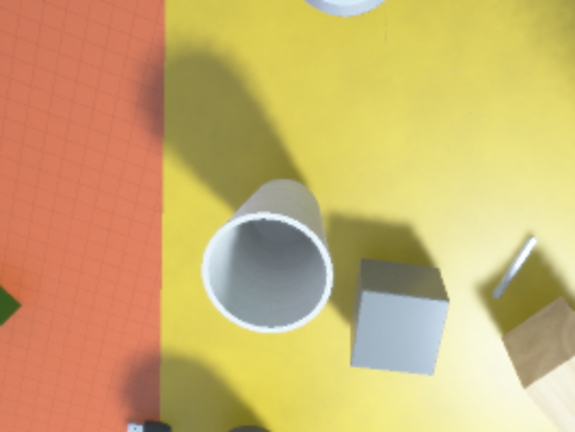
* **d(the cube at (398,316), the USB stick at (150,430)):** 22.9 centimeters
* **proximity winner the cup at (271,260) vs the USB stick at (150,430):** the cup
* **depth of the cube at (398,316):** 40.7 centimeters
